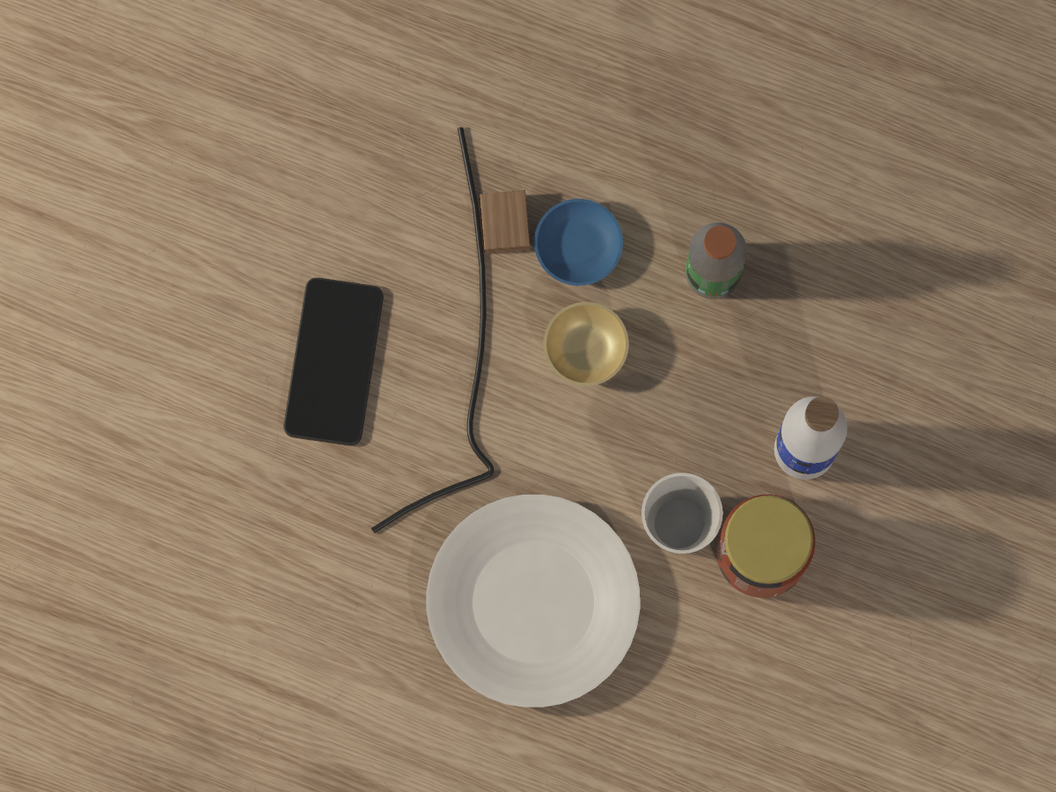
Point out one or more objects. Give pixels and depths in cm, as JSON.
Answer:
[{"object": "block", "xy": [505, 222], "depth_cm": 349.5}]

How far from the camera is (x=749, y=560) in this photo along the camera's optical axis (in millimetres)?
3351

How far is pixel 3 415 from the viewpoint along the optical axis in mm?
3493

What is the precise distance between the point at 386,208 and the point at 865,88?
1.599 feet

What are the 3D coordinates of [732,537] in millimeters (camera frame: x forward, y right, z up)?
(3354, 192, -132)

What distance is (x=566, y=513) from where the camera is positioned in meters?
3.45

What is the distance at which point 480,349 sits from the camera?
137.53 inches

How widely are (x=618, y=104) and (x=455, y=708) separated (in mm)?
617

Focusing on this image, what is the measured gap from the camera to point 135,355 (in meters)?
3.50

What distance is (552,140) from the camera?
139.05 inches

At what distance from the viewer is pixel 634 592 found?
343.8 cm

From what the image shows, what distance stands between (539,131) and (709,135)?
168 mm

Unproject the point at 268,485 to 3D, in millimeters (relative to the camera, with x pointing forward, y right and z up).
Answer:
(3480, -252, -87)

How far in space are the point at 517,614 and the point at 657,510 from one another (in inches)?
6.67

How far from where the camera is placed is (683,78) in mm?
3541
